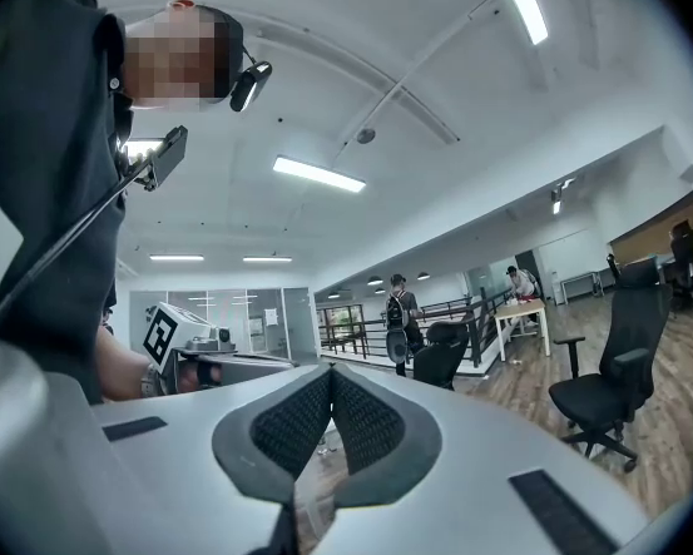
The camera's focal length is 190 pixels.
From the surface at <459, 208> to the surface at <212, 295> it is 540 cm.
Between the surface at <459, 208> and the surface at <287, 223>, the one that lies farther from the camera is the surface at <287, 223>.
The depth of the surface at <342, 272> is 469 cm.
The surface at <327, 201> lies at roughly 369 cm from the camera.
The distance from the camera to the surface at <212, 295> is 405 cm.
Looking at the surface at <465, 380> and the surface at <186, 118>, what sits nearer the lens is the surface at <186, 118>.
